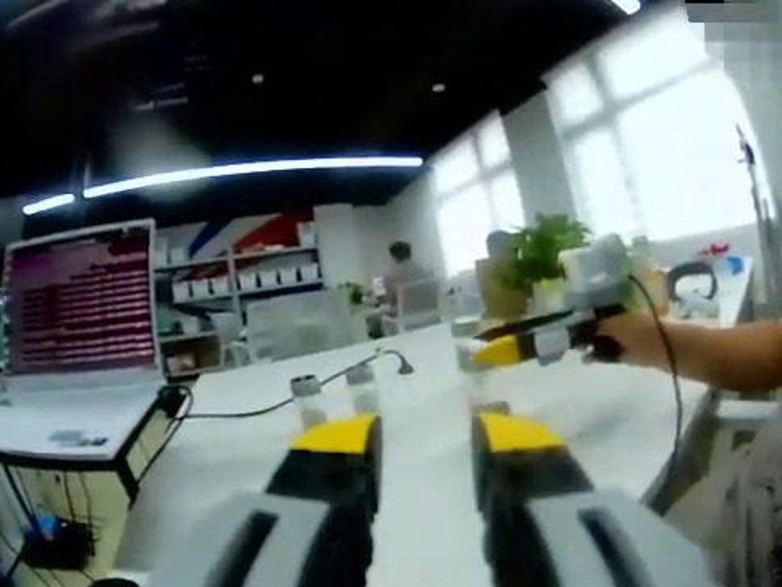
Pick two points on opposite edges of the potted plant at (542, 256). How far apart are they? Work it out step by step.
Real span ≈ 31.3 cm
Endpoints: (528, 295), (559, 215)
Span in pixels = √((559 - 528)² + (295 - 215)²) = 86 px
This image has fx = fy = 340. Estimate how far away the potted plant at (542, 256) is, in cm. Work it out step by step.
Depth = focal length · real span / span in pixels = 340 · 31.3 / 86 = 123.7 cm
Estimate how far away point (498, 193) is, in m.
3.716
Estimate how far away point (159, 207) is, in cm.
395.5
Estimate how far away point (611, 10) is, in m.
1.946
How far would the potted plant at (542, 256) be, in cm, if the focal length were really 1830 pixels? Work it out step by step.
Depth = focal length · real span / span in pixels = 1830 · 31.3 / 86 = 666.0 cm
